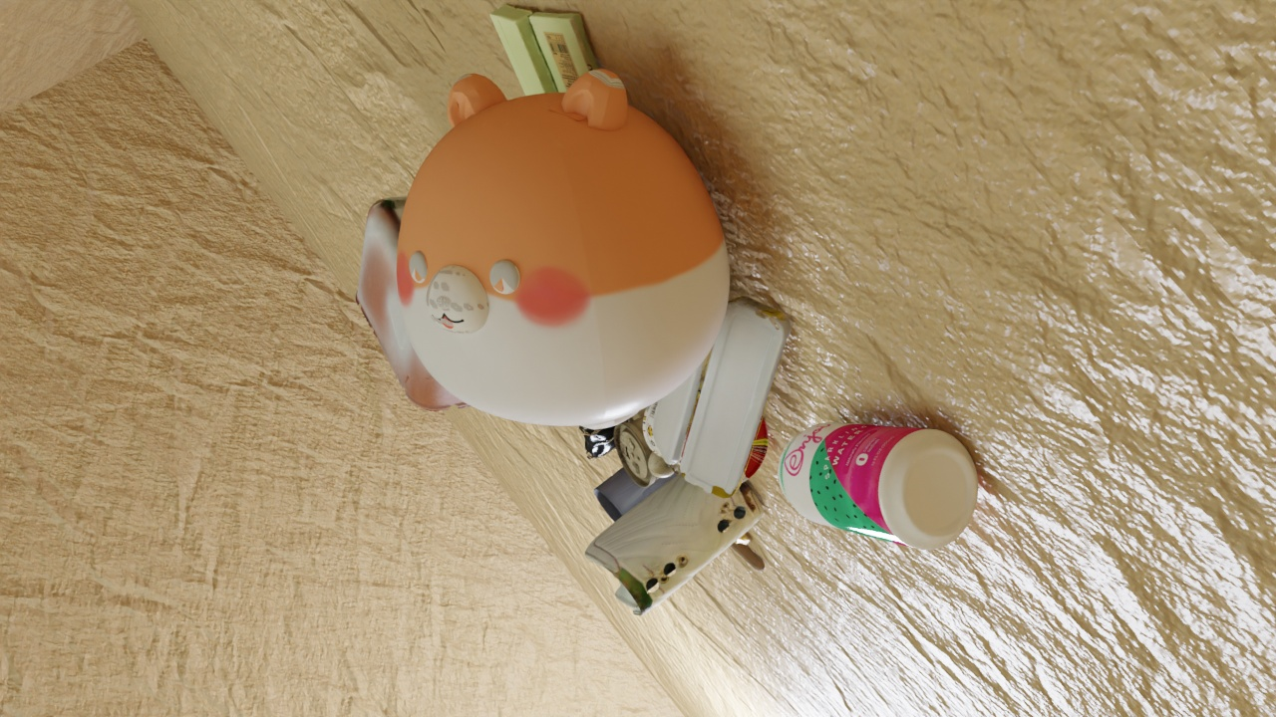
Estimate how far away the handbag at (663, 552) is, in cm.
112.6
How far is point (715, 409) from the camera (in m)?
0.823
